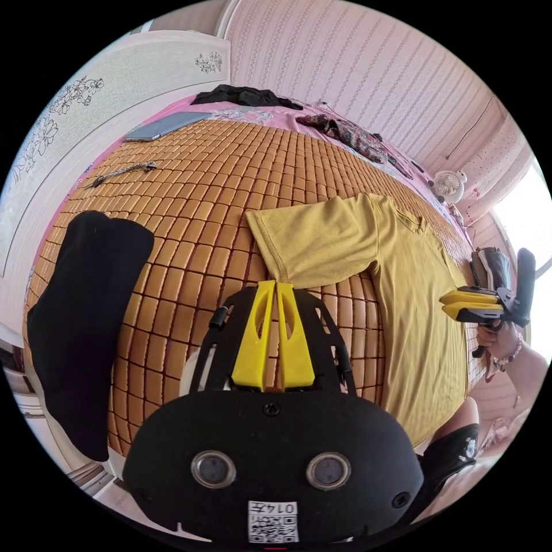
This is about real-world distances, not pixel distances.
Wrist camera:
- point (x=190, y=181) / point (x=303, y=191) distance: 21.7 centimetres.
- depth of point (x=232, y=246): 21.0 centimetres.
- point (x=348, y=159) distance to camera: 42.5 centimetres.
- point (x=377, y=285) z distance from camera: 24.0 centimetres.
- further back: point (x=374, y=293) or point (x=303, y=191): Point (x=303, y=191).
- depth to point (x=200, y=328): 16.4 centimetres.
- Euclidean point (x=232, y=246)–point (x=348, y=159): 52.1 centimetres.
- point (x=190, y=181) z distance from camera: 23.7 centimetres.
